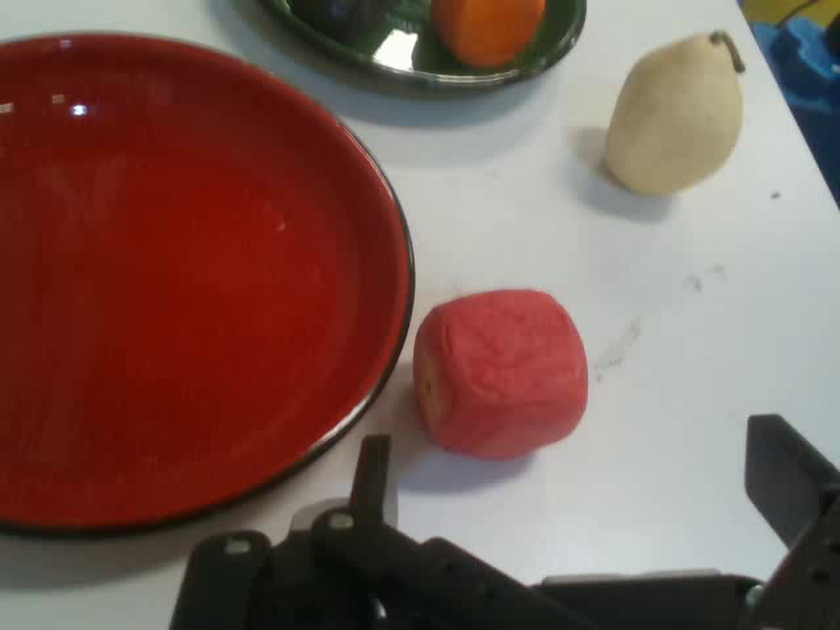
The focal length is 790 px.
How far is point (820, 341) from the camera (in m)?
0.443
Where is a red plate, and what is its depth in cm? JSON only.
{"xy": [171, 263], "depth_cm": 35.4}
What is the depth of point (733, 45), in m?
0.418
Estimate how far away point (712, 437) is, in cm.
38.8
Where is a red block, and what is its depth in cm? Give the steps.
Pixel: (503, 372)
Edges: (414, 374), (587, 374)
Size in the image = 587 - 414 = 173 px
True size ≈ 7.0 cm
Distance from the camera = focal length × true size / size in the image = 790 × 7.0 / 173 = 32.0 cm
